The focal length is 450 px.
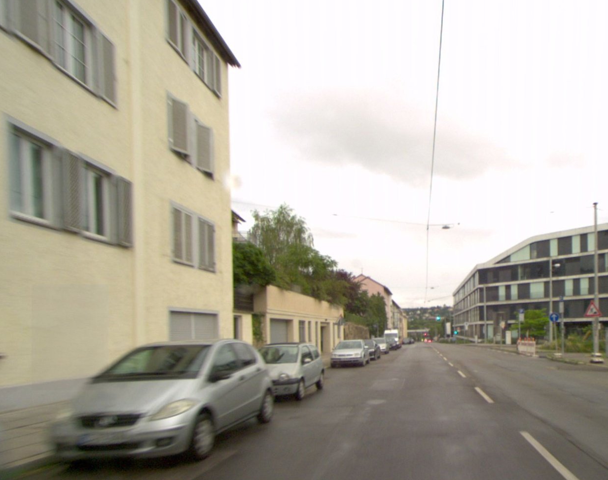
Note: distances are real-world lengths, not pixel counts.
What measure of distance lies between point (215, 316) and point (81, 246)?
6902mm

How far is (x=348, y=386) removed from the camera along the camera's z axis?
14.2 meters

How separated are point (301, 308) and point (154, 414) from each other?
943 inches

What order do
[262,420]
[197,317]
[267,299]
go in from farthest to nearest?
1. [267,299]
2. [197,317]
3. [262,420]

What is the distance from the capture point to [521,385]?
969cm

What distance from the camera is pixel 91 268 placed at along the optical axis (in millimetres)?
12337

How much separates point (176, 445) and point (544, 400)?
6493 mm

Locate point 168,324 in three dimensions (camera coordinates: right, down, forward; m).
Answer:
(-3.98, 2.69, 15.12)

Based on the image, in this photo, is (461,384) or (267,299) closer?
(461,384)

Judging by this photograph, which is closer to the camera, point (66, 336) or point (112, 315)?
point (66, 336)

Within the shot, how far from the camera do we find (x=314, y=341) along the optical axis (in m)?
32.0

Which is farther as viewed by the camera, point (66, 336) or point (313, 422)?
point (66, 336)

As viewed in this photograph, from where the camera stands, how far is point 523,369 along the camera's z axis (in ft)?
45.9

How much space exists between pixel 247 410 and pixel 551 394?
20.1 feet

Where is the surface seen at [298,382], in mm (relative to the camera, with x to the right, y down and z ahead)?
(-126, 3434, 10826)

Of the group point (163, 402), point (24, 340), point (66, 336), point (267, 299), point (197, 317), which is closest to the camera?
point (163, 402)

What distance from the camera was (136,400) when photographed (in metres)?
5.89

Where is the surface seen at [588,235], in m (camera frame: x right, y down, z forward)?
(45.89, -1.78, 66.33)

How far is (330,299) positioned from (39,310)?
1106 inches

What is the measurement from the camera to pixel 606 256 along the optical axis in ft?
207

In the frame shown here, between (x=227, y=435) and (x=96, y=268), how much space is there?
7.05 m

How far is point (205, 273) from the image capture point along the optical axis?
57.9 ft

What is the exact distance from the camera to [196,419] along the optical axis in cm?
578
